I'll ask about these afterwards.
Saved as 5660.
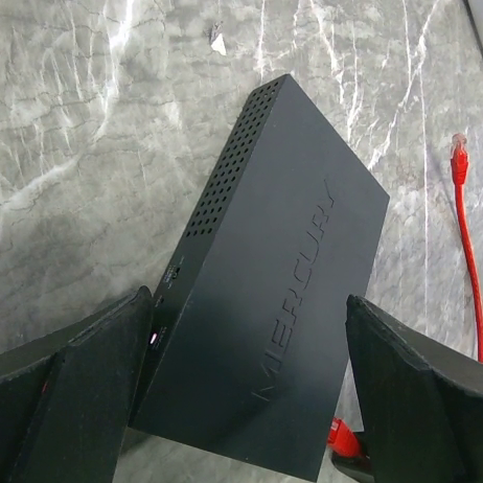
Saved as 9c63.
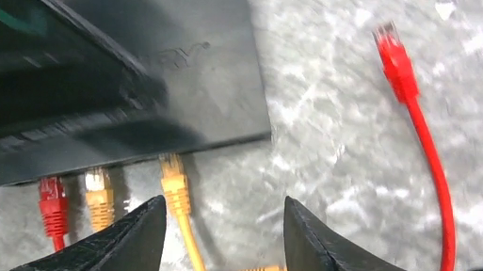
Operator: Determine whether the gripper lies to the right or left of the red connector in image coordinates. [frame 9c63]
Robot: right
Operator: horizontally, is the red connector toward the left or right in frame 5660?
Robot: right
